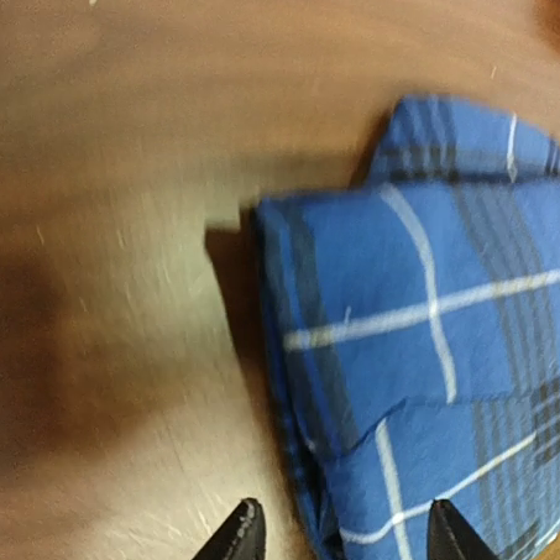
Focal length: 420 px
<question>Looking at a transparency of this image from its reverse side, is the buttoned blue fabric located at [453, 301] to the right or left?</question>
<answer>left</answer>
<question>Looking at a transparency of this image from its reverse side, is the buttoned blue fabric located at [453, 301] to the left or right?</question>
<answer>left</answer>
